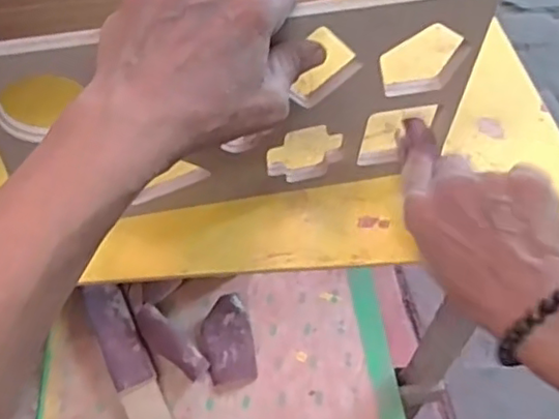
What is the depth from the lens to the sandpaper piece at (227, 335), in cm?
75.0
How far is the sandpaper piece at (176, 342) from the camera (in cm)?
73.5
